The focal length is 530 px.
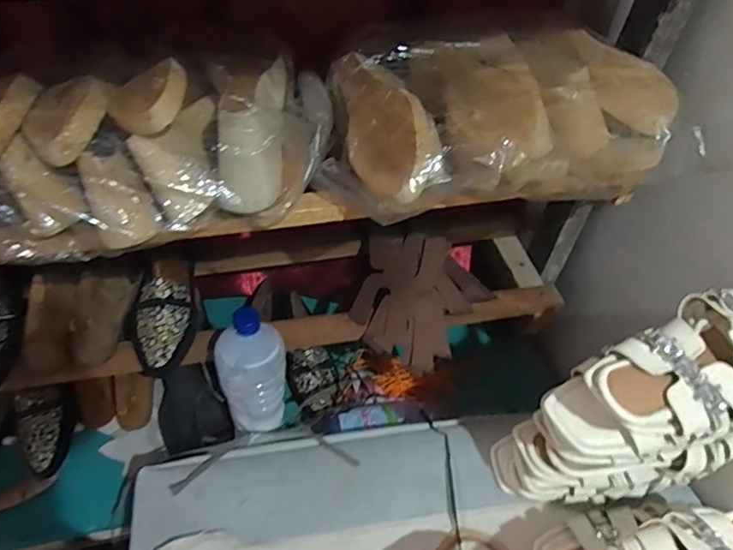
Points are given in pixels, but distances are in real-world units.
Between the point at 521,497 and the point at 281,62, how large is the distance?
1.896 feet

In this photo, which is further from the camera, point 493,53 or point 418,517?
point 418,517

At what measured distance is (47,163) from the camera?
435 mm

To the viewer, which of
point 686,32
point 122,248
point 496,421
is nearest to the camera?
point 122,248

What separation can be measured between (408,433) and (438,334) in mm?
144

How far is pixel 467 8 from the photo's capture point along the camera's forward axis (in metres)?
0.685

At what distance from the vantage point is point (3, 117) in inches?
16.71

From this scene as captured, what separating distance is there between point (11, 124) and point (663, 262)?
80.1 centimetres

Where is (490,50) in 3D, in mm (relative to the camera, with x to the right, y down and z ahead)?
(129, -236, 560)

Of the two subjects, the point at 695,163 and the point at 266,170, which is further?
the point at 695,163

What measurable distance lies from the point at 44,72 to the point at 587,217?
0.763m

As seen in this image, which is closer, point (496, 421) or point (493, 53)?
point (493, 53)

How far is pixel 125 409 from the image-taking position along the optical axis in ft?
2.468

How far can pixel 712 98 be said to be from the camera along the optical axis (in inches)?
23.77

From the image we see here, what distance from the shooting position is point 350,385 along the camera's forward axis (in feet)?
2.913

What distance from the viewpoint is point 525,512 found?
64.3 cm

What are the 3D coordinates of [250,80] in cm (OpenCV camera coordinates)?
(-10.8, -18.1, 48.5)

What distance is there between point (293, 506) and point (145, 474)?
0.598 ft

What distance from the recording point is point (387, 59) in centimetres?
54.1

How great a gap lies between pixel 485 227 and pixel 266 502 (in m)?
0.555

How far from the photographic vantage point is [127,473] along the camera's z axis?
2.495 feet

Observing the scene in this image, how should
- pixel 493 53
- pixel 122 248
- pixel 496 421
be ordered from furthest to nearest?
pixel 496 421 → pixel 493 53 → pixel 122 248

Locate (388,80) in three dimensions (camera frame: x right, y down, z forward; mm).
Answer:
(21, -193, 524)
